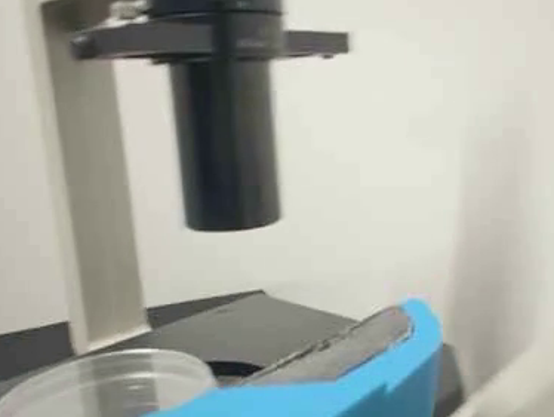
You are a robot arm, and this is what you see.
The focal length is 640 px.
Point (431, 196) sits 452 mm from the camera.
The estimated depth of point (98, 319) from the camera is 368 mm.
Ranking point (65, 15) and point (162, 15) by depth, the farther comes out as point (65, 15).
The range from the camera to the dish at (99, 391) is 279 mm.
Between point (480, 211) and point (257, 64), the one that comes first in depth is point (257, 64).
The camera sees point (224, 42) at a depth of 248 mm.
